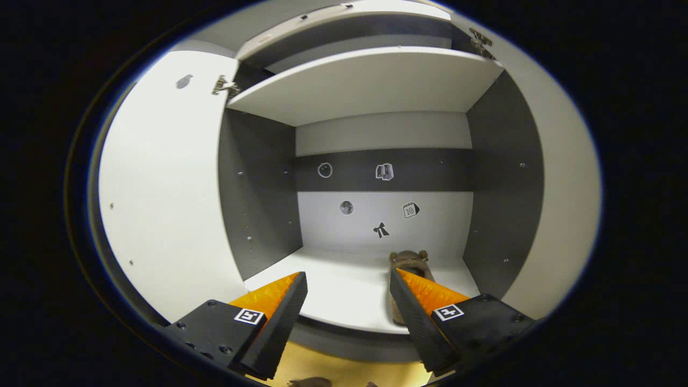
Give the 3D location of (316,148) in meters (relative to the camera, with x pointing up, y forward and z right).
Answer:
(0.162, 0.470, -0.082)

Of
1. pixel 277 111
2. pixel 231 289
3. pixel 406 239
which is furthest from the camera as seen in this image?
pixel 406 239

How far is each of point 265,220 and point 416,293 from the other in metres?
0.379

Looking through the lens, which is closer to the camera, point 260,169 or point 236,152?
point 236,152

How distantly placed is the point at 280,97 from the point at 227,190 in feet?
0.788

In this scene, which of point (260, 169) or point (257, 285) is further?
point (260, 169)

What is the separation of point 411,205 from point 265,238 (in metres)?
0.372

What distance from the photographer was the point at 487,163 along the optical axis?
247mm

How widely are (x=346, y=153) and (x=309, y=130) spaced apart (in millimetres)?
152

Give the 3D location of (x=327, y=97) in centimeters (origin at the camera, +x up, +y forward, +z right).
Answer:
(24.5, 30.6, -3.8)

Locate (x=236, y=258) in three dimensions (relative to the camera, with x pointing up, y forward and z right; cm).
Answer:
(-14.3, 28.7, -22.8)

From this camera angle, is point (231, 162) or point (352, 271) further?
point (352, 271)

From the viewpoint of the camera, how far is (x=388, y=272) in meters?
0.368

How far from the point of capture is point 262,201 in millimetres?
377

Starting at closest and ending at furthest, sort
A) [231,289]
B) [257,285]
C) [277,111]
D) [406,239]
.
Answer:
[231,289] < [257,285] < [277,111] < [406,239]

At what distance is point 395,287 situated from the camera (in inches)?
4.75

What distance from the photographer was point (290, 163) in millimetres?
478

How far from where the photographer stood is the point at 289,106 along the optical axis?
333 mm

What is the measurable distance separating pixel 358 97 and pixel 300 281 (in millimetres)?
380

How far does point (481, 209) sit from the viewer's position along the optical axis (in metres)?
0.285

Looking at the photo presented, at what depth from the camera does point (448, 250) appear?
14.86 inches

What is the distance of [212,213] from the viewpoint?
23.9 centimetres

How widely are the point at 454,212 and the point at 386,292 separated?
0.267 m
